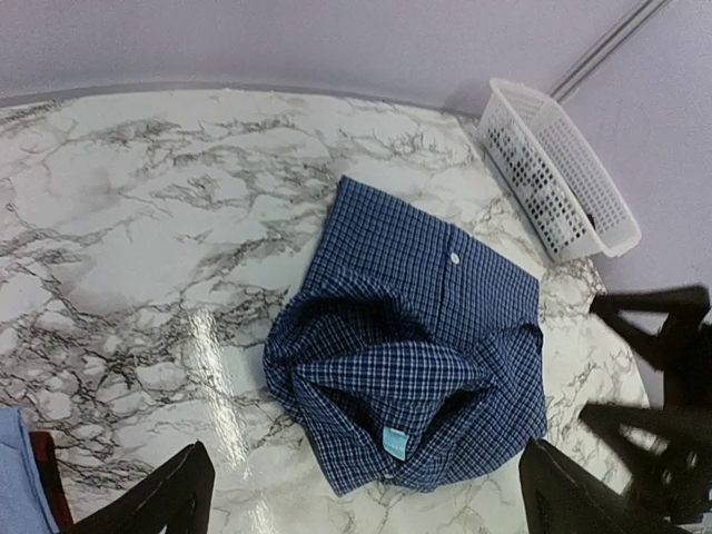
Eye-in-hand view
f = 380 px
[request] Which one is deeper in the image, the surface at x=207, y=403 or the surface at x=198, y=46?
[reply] the surface at x=198, y=46
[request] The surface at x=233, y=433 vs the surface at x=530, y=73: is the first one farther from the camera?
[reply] no
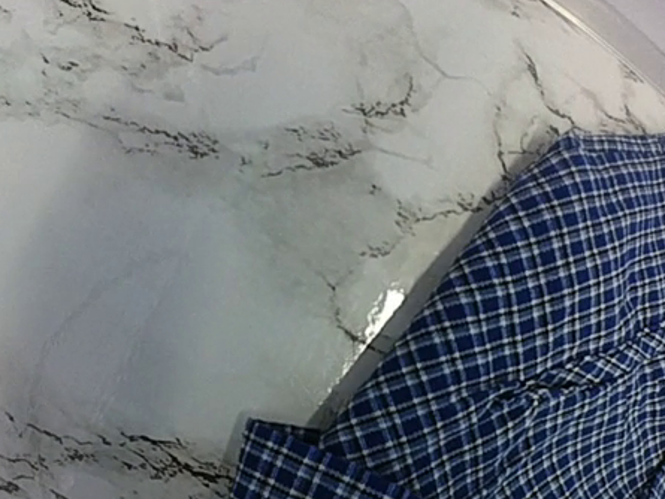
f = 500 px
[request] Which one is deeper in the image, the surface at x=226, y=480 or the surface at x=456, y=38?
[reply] the surface at x=456, y=38
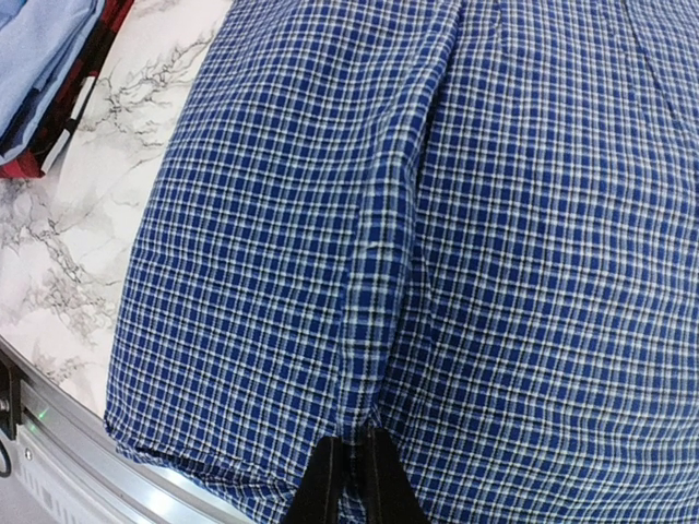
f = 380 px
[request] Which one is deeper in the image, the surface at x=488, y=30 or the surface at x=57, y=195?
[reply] the surface at x=57, y=195
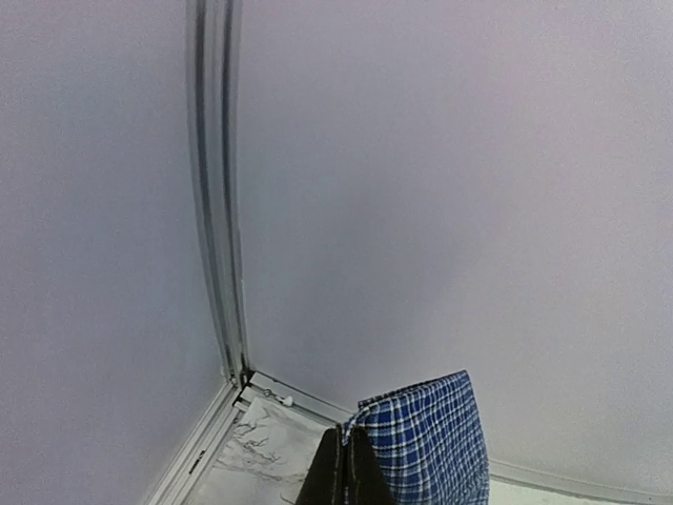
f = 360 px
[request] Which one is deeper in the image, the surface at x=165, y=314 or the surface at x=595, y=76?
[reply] the surface at x=165, y=314
